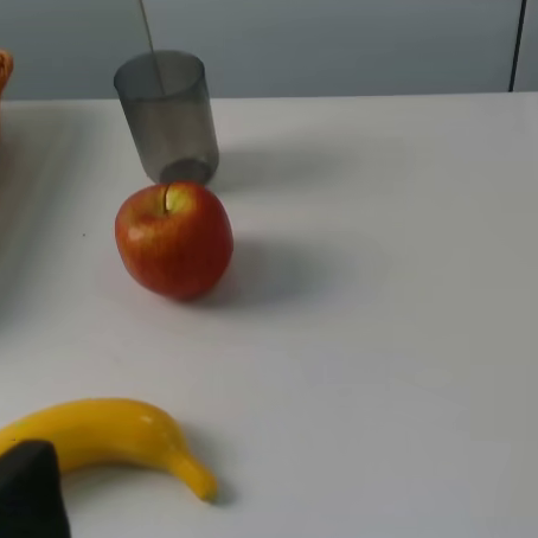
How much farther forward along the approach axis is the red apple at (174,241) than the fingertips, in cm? Roughly 34 cm
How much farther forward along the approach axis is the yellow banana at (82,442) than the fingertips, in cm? Roughly 23 cm
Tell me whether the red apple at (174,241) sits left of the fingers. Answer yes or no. Yes
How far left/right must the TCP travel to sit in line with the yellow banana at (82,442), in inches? Left by 5 in
